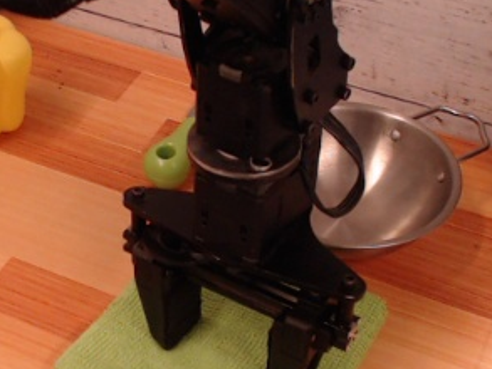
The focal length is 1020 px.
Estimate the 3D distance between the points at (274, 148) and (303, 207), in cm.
5.0
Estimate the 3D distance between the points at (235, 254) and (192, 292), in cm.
6.3
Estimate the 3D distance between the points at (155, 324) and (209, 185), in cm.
8.4
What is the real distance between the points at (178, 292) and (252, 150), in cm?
9.8
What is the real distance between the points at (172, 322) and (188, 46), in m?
0.133
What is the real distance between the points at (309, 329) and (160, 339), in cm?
8.0
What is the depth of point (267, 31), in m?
0.306
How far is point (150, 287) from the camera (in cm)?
41.2
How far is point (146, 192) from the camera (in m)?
0.410
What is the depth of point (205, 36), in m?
0.348
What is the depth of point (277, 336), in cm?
38.1
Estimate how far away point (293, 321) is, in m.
0.374
